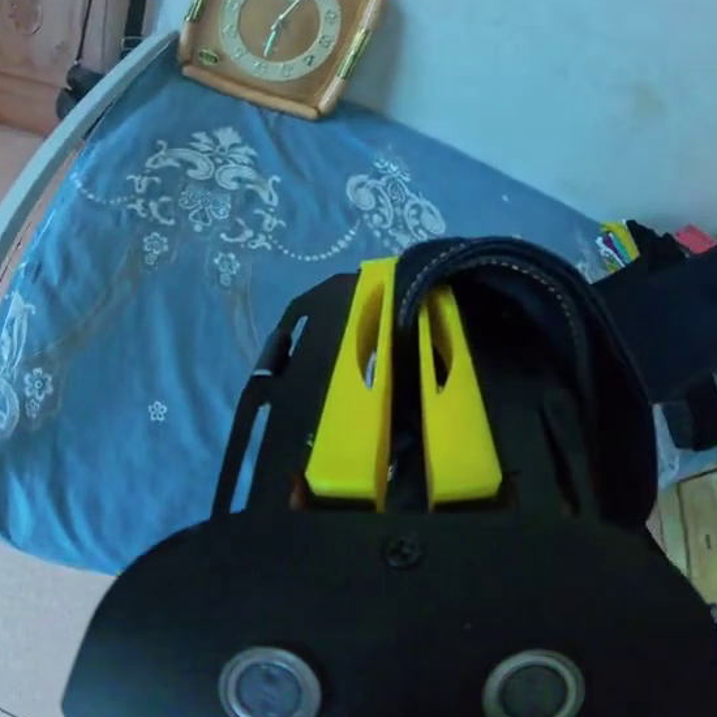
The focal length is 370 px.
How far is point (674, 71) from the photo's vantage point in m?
0.616

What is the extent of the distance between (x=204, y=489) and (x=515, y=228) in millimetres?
1024

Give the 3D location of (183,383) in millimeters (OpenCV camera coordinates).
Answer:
(-244, 43, 490)

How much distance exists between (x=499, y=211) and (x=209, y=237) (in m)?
0.835

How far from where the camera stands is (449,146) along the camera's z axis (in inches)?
39.89

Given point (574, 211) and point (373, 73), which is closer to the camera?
point (373, 73)

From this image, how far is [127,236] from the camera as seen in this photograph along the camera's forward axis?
51.6 cm

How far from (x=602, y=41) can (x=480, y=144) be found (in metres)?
0.517

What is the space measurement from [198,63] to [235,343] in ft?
2.294

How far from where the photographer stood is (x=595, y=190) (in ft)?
3.713

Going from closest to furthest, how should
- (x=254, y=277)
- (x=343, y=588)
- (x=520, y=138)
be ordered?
(x=343, y=588), (x=254, y=277), (x=520, y=138)

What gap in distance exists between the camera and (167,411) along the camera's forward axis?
0.469 metres

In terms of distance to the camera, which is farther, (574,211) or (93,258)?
(574,211)

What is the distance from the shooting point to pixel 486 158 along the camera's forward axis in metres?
1.052

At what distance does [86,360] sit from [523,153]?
4.245 feet

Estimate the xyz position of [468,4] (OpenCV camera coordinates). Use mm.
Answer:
(256, -859, 591)

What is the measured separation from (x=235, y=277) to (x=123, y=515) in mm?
393

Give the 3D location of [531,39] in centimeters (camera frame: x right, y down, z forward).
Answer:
(45.4, -83.3, 65.3)

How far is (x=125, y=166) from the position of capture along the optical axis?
0.546 m

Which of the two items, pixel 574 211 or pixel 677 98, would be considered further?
pixel 574 211

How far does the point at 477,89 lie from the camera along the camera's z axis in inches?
32.35

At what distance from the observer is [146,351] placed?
481 mm

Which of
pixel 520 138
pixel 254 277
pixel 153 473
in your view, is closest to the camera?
pixel 153 473
